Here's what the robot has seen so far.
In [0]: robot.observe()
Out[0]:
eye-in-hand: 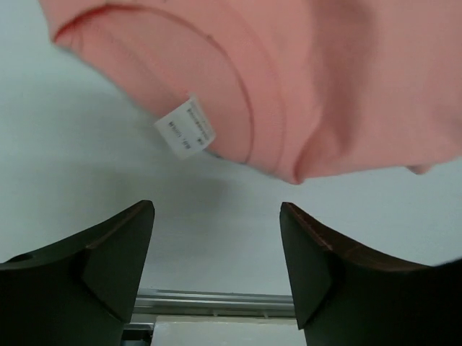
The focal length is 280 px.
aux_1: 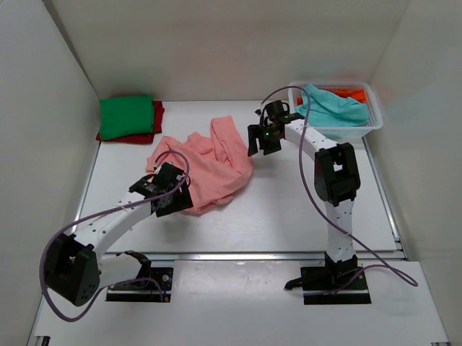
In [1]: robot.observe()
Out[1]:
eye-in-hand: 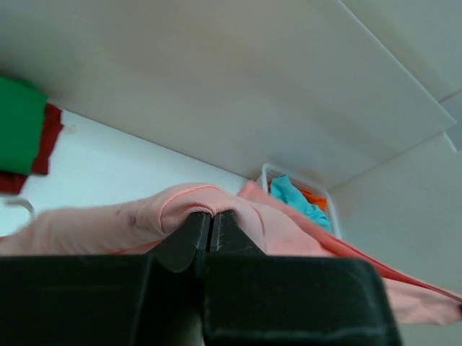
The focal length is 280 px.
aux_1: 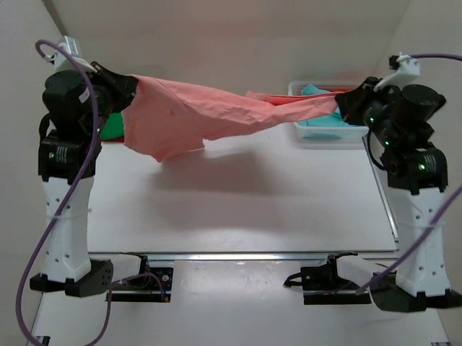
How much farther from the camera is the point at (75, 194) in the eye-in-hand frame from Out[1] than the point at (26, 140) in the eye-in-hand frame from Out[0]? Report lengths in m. 0.428 m.
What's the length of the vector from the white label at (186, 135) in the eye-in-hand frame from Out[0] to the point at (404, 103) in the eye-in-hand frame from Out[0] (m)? About 0.161 m.
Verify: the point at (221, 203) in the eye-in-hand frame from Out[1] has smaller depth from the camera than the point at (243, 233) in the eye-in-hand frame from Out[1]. No.
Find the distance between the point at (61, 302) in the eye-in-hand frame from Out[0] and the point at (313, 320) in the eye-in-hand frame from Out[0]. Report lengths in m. About 0.076 m.
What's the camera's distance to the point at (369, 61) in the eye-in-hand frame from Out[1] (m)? About 0.619 m.
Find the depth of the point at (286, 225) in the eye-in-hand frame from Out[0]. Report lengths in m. About 0.134 m.
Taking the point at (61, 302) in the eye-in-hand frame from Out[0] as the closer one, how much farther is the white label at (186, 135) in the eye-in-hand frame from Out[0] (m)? About 0.118 m.
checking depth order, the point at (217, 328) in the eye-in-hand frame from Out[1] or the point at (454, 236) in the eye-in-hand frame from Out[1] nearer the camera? The point at (217, 328) in the eye-in-hand frame from Out[1].
